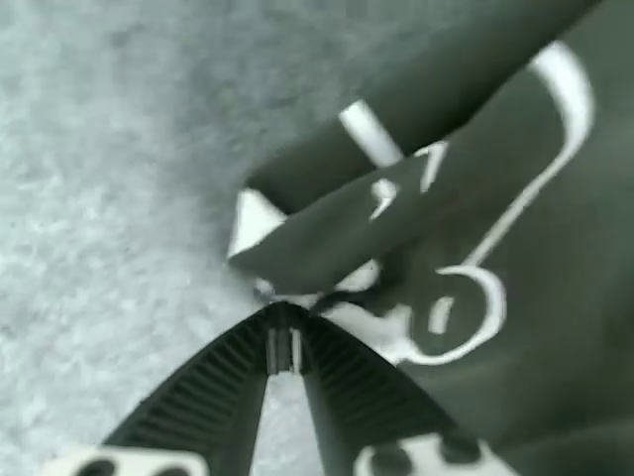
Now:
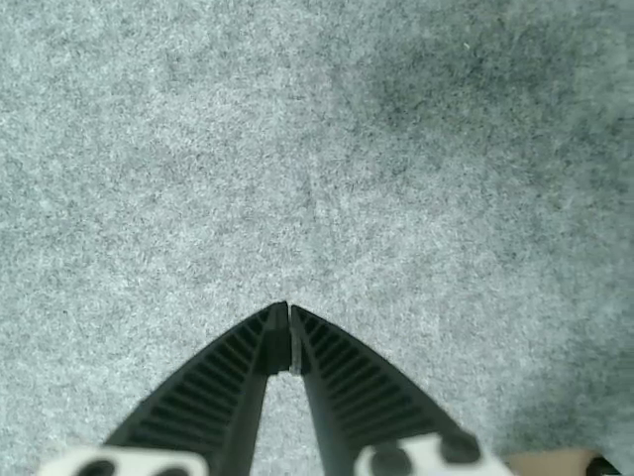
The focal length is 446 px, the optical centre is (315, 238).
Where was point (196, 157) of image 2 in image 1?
out of view
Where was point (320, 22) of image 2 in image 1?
out of view
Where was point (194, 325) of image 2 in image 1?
out of view
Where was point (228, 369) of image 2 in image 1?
on the gripper
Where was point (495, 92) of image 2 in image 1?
hidden
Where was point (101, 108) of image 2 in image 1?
out of view
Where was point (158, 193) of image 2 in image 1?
out of view
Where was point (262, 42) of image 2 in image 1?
out of view
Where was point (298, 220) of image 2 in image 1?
out of view
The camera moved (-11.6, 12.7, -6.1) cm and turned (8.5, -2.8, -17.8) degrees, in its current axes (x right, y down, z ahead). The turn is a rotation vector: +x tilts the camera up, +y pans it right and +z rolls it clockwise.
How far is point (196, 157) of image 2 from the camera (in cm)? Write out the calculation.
Same point in image 1: out of view, so can't triangulate
Depth by eye ≈ 21.8 cm
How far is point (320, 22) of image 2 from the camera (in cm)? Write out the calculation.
Same point in image 1: out of view, so can't triangulate
Depth by eye ≈ 19.7 cm
